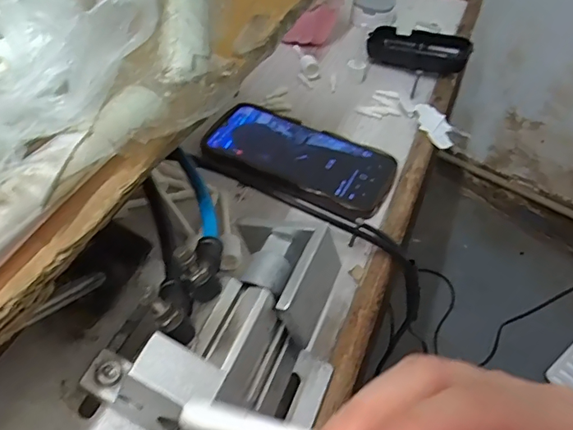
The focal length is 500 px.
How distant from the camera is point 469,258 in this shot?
52.86 inches

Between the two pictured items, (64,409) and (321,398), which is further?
(321,398)

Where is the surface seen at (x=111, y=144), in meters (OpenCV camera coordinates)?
(-0.076, -0.031, 0.215)

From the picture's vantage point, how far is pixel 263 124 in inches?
18.49

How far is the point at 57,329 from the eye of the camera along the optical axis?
10.30 inches

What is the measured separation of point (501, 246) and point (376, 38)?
1.005 m

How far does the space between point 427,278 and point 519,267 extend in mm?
269

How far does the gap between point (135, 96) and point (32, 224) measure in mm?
80

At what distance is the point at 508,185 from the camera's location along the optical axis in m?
1.447

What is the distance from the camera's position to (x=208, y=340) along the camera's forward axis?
0.225 m

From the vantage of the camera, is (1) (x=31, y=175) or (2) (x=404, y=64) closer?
(1) (x=31, y=175)

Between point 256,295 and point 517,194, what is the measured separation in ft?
4.516

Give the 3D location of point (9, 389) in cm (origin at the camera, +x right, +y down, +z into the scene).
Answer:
(-13.3, 8.4, 23.9)

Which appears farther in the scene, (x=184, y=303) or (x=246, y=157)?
(x=246, y=157)

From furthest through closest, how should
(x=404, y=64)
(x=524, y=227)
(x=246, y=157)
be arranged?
(x=524, y=227) > (x=404, y=64) > (x=246, y=157)

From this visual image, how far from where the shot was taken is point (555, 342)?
1.176 meters

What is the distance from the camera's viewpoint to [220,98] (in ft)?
0.822

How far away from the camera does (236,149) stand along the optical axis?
0.443 metres

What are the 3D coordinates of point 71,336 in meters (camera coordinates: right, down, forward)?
(-0.113, 0.064, 0.262)

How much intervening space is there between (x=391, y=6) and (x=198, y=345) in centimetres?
55.1

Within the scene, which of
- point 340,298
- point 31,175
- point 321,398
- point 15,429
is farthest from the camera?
point 340,298

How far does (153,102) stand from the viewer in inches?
9.25

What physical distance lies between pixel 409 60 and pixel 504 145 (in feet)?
3.226
